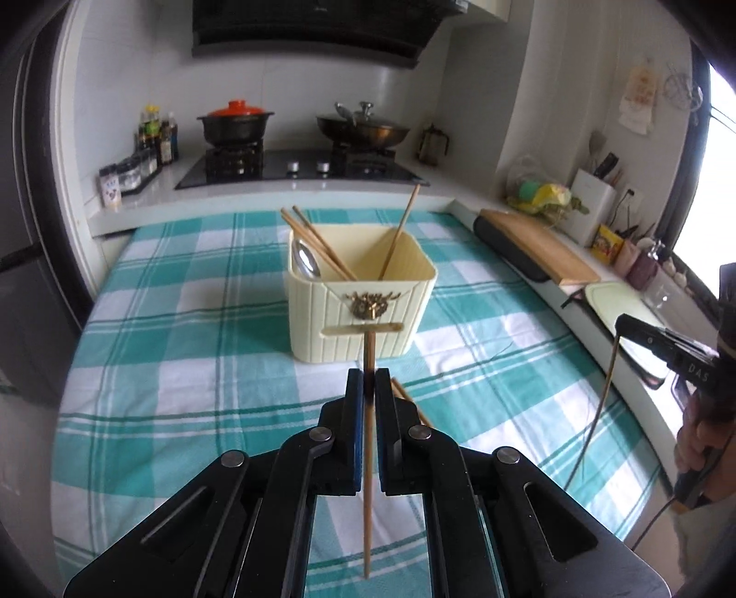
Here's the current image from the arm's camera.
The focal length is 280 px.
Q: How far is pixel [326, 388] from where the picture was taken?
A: 320 millimetres
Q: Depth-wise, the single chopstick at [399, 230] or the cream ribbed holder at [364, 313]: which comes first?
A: the cream ribbed holder
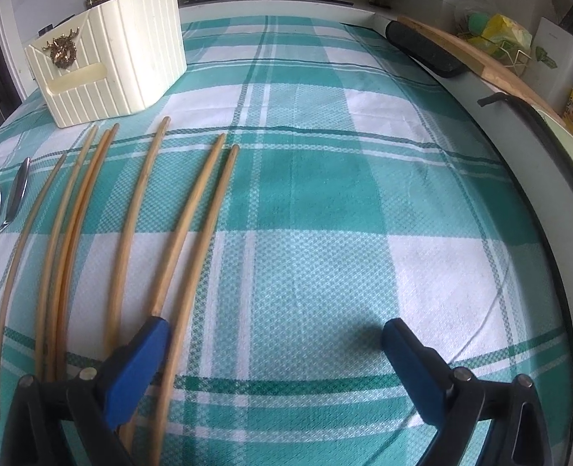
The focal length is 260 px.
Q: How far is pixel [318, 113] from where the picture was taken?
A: 205 millimetres
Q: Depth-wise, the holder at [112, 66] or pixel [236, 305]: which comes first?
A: pixel [236, 305]
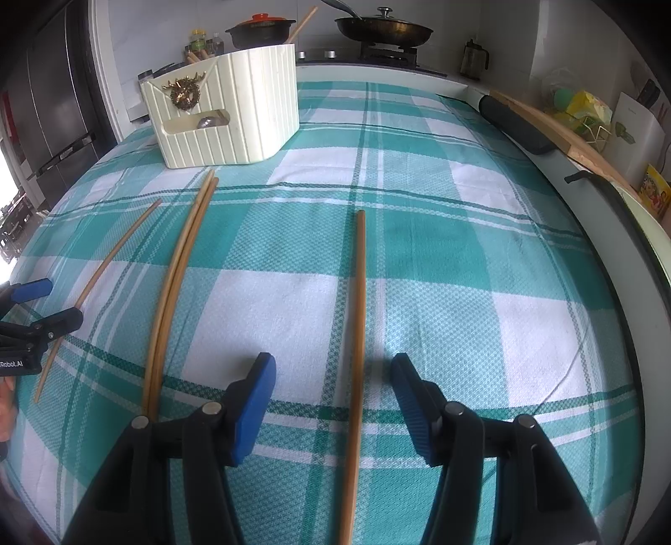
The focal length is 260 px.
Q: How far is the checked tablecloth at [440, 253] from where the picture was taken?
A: 164 millimetres
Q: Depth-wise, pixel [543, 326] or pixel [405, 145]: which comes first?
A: pixel [543, 326]
